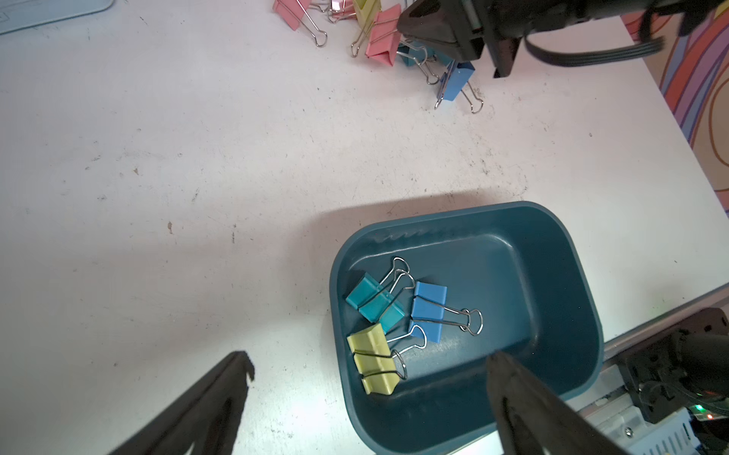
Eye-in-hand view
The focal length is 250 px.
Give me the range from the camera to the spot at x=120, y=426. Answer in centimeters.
20
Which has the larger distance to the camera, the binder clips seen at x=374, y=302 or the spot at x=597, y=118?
spot at x=597, y=118
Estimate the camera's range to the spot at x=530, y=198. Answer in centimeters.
34
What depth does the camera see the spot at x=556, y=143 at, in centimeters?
37
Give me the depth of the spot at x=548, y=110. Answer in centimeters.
38
